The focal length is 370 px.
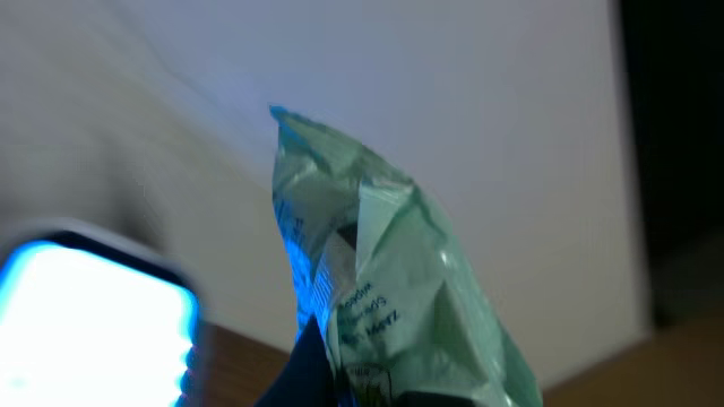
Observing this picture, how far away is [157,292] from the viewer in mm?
160

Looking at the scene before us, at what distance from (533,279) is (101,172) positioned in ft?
1.333

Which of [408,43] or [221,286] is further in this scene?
[221,286]

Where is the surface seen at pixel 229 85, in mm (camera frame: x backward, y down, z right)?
(-171, -54, -60)

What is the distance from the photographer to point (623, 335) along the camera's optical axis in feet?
2.054

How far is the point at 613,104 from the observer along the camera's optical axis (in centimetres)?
27.9

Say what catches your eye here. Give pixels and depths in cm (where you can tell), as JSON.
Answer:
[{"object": "glowing scanner", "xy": [96, 311], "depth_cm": 13.4}, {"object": "green packet", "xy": [379, 282]}]

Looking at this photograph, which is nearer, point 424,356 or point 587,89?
point 424,356

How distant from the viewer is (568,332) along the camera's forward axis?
1.775ft

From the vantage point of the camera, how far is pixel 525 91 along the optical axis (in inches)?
9.48

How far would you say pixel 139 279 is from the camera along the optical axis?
15.8 centimetres

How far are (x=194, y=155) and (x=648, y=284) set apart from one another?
0.616m

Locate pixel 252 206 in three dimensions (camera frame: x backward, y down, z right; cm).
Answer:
(-21.9, 0.3, -6.3)

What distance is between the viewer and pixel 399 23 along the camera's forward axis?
18.0 cm

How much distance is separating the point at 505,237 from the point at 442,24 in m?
0.214

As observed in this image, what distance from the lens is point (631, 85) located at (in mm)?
274

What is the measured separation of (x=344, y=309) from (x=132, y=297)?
121 mm

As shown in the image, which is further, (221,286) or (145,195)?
(221,286)
